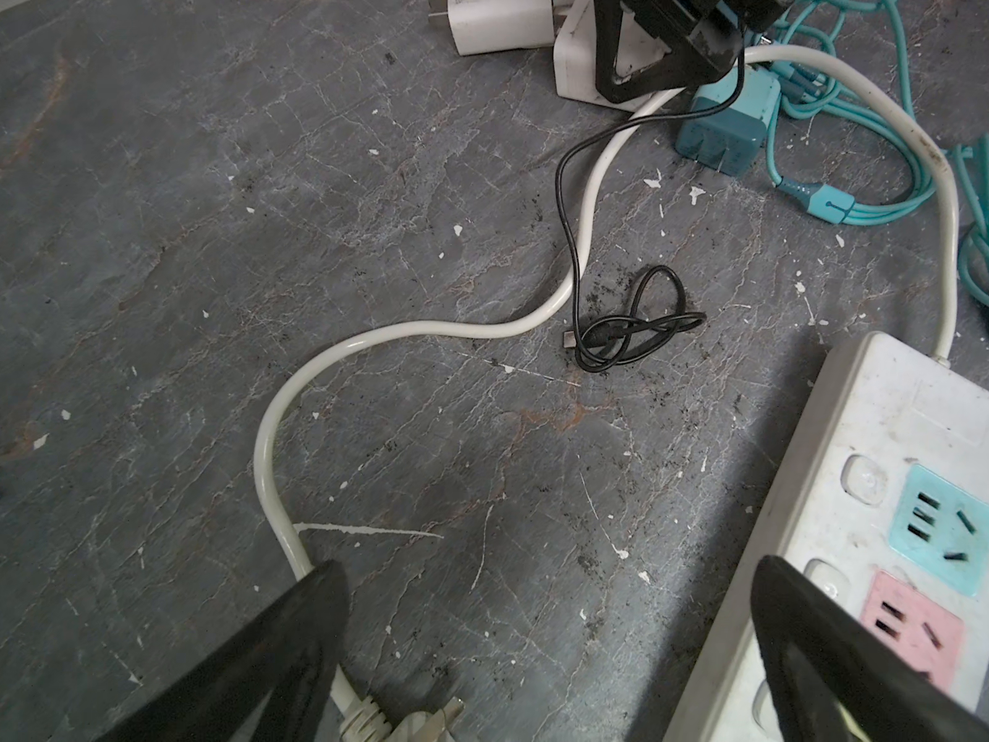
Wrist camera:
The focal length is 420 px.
Do I correct left or right to get aligned with the power strip at (895, 508)?
Answer: right
The plug at (826, 202), left or right of the fingertips, and how much? Answer in inches. Round it. Just the number. Count left as positive.
Answer: -6
Determine the axial distance between the fingertips and the plug at (826, 202). Answer in inches. Round it. Just the number.
Answer: 6
How far in front of the end effector tip, along its axis, is the power strip at (895, 508)? Answer in inches. Round it. Just the number.
Answer: 2
On the wrist camera, does the arm need to shift up or down to be pointed dead at the plug at (826, 202)?
Answer: up
